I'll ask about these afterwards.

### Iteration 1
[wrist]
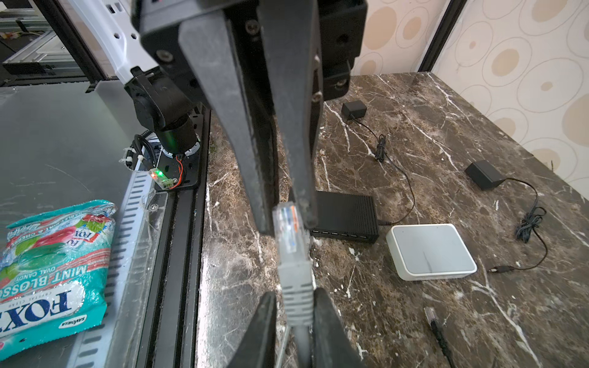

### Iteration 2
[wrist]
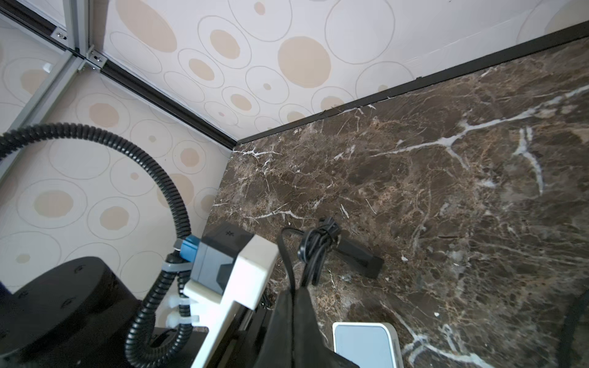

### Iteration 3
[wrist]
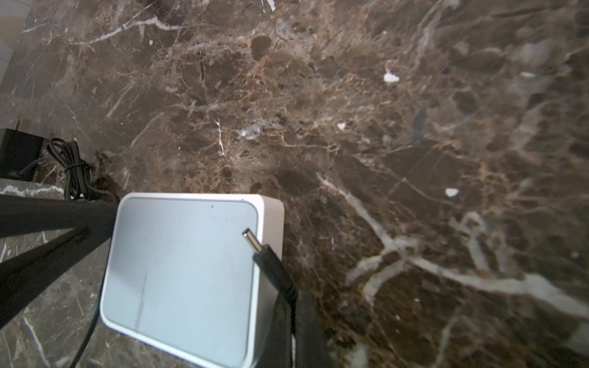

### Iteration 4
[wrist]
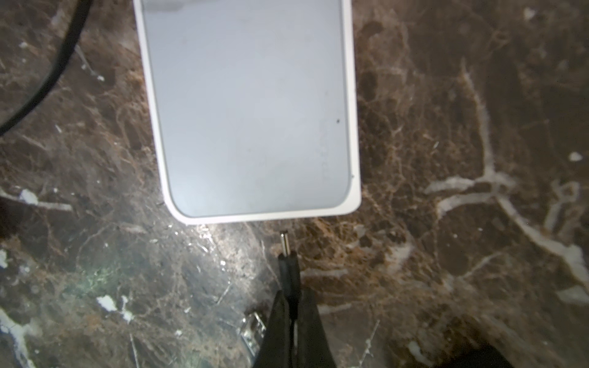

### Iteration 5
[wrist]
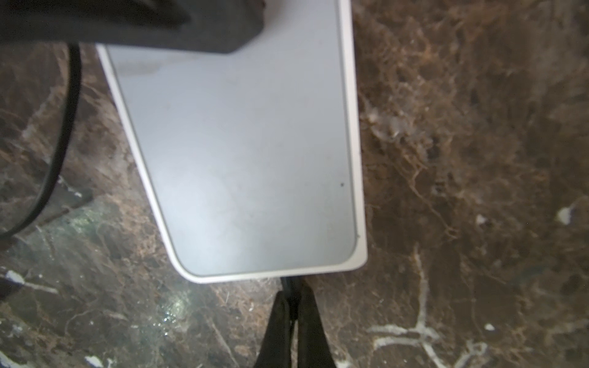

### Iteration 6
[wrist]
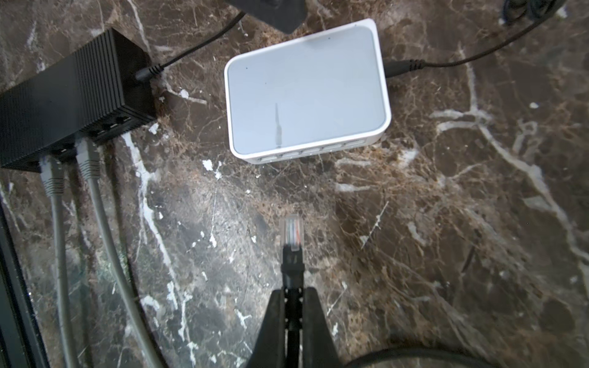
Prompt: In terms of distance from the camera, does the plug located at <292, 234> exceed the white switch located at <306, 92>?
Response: No

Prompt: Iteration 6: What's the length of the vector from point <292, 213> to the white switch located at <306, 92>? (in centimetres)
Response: About 7.8 cm

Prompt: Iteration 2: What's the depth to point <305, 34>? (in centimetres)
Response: About 34.5 cm

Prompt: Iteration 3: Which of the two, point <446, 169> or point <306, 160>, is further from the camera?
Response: Point <306, 160>

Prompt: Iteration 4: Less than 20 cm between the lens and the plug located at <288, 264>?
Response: Yes

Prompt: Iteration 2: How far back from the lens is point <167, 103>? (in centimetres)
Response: About 61.3 cm

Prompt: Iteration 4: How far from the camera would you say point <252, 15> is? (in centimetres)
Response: About 6.7 cm

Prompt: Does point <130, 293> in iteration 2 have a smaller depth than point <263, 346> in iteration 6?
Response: No

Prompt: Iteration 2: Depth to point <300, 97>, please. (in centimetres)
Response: About 47.6 cm

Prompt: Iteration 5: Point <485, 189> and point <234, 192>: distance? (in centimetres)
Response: About 9.7 cm

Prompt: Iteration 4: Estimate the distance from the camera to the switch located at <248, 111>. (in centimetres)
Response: About 7.0 cm

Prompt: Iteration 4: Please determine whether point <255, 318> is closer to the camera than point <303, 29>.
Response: No

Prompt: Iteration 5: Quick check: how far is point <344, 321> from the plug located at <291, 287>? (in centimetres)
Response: About 3.9 cm

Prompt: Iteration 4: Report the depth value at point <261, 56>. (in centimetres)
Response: About 6.8 cm

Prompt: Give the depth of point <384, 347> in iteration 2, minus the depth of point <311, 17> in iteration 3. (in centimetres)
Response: 8.9 cm

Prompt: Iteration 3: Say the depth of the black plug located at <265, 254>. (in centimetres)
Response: About 8.1 cm

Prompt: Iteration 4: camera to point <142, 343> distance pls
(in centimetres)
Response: About 10.9 cm

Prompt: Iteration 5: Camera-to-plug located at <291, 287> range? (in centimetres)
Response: About 8.8 cm

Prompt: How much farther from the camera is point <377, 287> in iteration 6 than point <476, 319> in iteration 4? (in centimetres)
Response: 4.2 cm

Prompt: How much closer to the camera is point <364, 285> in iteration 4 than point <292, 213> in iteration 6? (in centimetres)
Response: 5.5 cm

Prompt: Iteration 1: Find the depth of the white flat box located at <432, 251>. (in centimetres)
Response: About 29.3 cm

